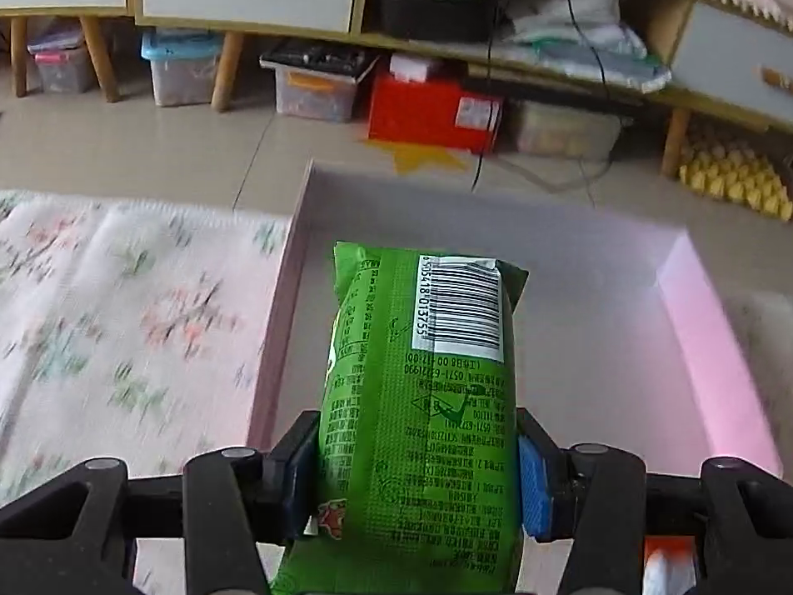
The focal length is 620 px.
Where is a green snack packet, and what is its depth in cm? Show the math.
Position in the image: (424, 380)
Opposite edges: (318, 428), (515, 447)
Apparent size = √((515 - 318)² + (447 - 428)²) = 198 px
Actual size ≈ 4.1 cm
Depth = focal length × actual size / apparent size = 620 × 4.1 / 198 = 12.8 cm
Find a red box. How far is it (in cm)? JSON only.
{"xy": [436, 115], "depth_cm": 103.4}
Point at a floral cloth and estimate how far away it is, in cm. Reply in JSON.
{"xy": [2, 347], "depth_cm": 30.9}
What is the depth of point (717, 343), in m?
0.322
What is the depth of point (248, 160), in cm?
105.2
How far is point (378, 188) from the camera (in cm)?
38.3
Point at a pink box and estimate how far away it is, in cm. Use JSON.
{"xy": [708, 347], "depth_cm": 33.1}
